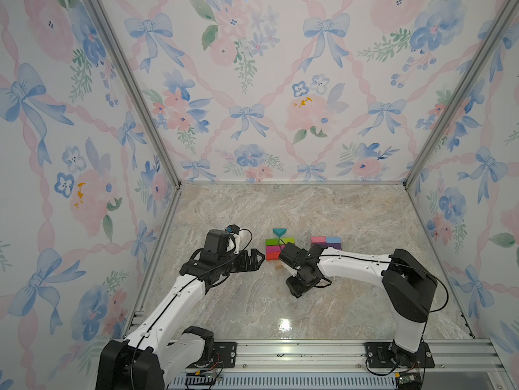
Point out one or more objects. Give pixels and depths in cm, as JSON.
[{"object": "teal triangle block", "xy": [279, 232], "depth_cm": 102.3}, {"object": "green circuit board", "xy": [410, 379], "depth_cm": 74.4}]
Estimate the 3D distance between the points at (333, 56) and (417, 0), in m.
0.265
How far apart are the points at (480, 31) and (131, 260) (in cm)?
142.2
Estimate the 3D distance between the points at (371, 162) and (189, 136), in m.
0.856
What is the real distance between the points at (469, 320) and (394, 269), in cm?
62.2
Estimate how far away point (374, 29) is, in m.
0.767
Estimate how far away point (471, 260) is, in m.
0.848
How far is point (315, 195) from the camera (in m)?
1.187
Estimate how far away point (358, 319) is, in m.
0.829
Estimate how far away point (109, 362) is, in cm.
40.7
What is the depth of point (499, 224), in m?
0.755
